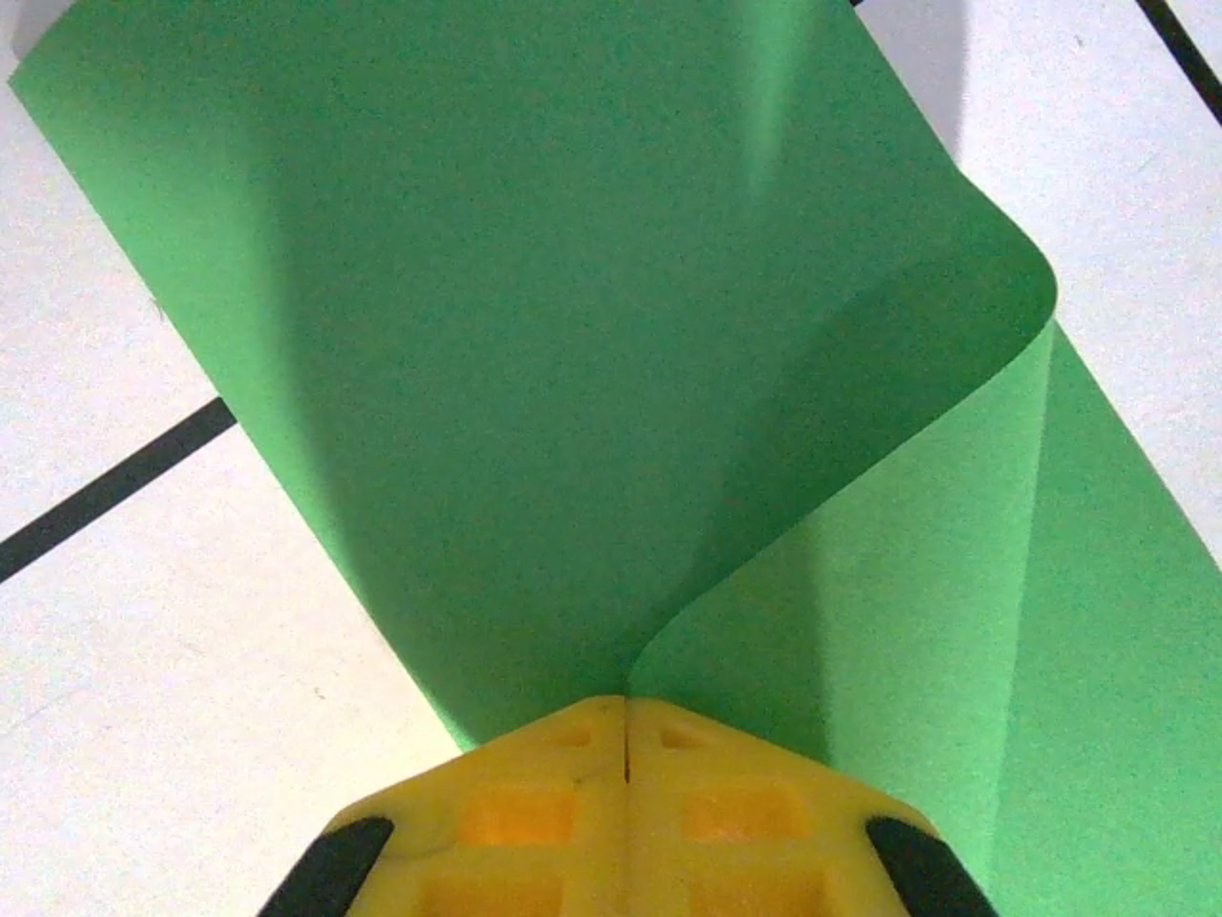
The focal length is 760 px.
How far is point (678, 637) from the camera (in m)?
0.092
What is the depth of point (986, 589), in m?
0.096
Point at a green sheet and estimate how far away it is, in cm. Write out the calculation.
Pixel: (579, 300)
Edge pixels: (385, 633), (1002, 216)
Apparent size = √((1002 - 385)² + (633 - 216)²) = 745 px
True size ≈ 10.0 cm
Distance from the camera = focal length × true size / apparent size = 760 × 10.0 / 745 = 10.2 cm
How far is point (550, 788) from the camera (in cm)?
7.1
